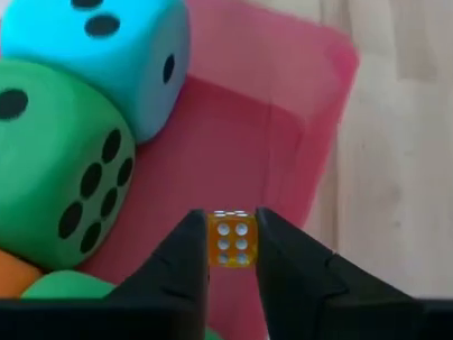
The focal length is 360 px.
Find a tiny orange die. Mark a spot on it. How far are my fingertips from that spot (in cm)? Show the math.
Where the fingertips would meet: at (232, 221), depth ≈ 11.0 cm
Tiny orange die: at (232, 238), depth ≈ 10.2 cm
Ahead = object depth − fingertip depth = 10.2 − 11.0 = -0.8 cm
Right of the fingertips ≈ -0.1 cm
Down from the fingertips ≈ 0.3 cm
Total distance = √(ahead² + right² + down²) = √((-0.8)² + (-0.1)² + 0.3²) = 0.9 cm
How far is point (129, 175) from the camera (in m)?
0.204
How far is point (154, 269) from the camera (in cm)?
6.8
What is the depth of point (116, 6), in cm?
17.7
